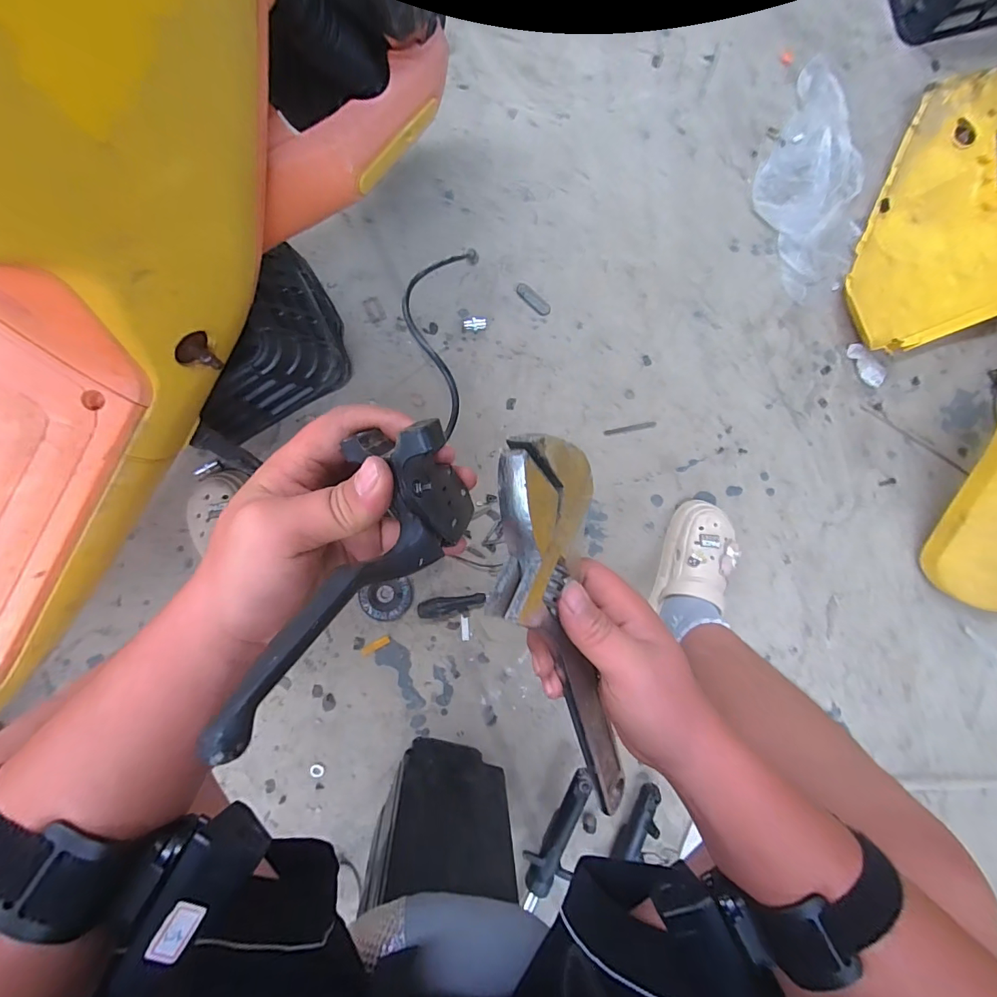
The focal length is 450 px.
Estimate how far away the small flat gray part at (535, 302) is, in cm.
78.8
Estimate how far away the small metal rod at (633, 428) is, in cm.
80.7
